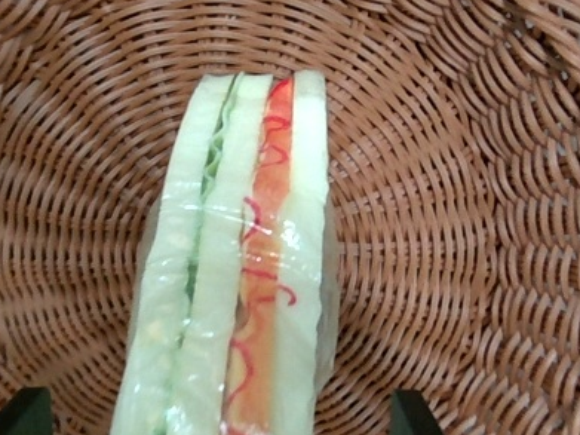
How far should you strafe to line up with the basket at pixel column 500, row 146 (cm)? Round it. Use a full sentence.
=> In the left-right direction, the basket at pixel column 500, row 146 is displaced from the claw by 10 cm right.
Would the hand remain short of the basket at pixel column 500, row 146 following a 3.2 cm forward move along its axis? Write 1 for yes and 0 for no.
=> 1
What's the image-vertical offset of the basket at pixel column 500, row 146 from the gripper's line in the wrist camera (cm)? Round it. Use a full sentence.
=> The end-effector-frame vertical offset from the gripper line to the basket at pixel column 500, row 146 comes out to 7 cm up.
